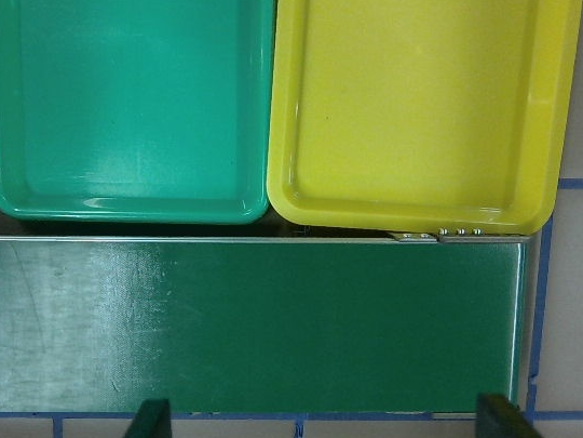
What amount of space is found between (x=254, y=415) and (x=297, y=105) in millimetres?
310

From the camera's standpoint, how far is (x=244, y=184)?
1.560 ft

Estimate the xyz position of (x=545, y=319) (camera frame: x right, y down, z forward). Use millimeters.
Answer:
(255, 101, 505)

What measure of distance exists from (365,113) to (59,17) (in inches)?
11.47

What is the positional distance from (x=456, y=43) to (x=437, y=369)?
11.57 inches

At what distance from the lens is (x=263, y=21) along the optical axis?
1.447 ft

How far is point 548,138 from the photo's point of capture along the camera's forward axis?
45.5cm

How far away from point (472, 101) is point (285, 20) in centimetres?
18.9

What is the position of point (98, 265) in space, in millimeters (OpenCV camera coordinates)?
(-159, 38, 412)

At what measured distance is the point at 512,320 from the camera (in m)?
0.430

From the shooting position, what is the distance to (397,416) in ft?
1.675

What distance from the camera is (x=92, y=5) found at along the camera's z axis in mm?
452

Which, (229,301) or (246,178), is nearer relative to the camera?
(229,301)

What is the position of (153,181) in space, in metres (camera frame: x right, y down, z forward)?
(-0.130, -0.036, 0.473)

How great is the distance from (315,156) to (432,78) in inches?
5.10

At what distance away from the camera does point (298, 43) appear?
45.0cm

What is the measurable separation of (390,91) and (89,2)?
285 millimetres

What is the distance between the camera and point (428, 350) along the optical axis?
0.431m

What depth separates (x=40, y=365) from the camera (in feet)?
1.386

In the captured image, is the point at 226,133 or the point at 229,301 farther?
the point at 226,133
